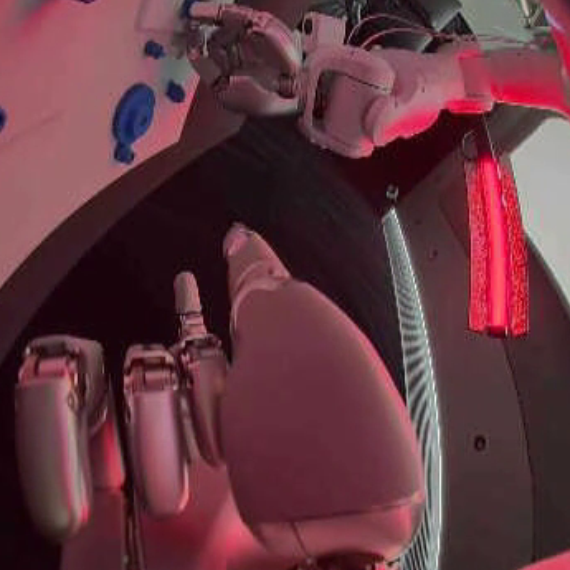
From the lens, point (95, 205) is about 23.1 cm away.
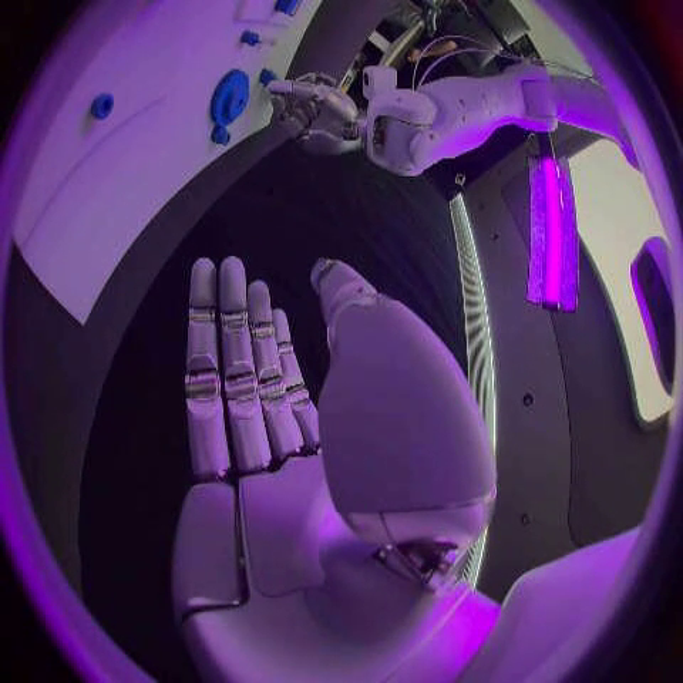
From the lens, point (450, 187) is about 218.7 cm away.
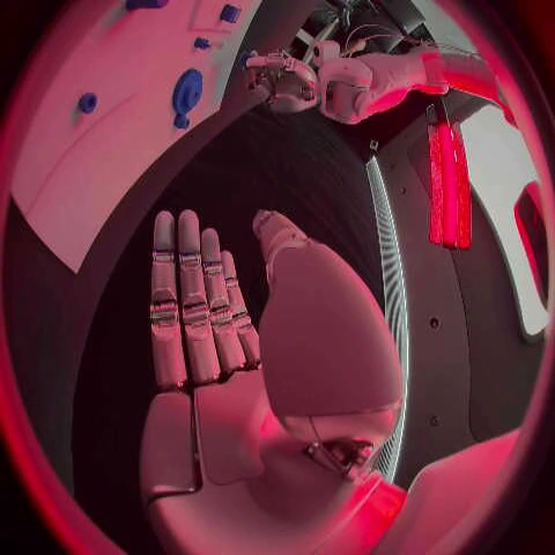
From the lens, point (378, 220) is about 167.4 cm away.
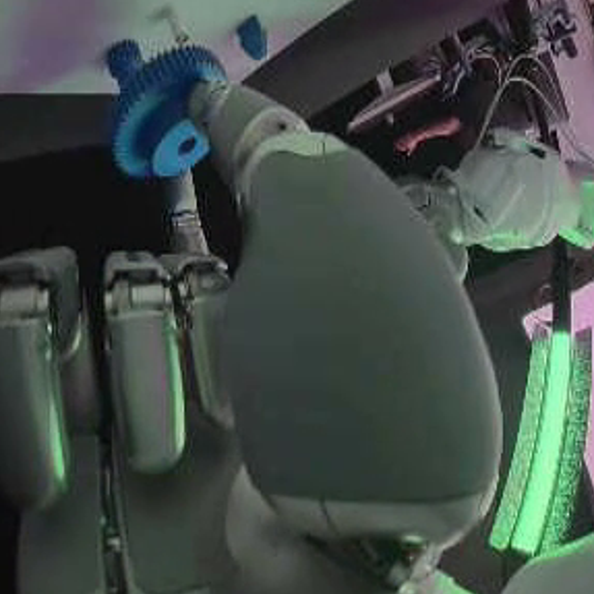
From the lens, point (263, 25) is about 17.8 cm away.
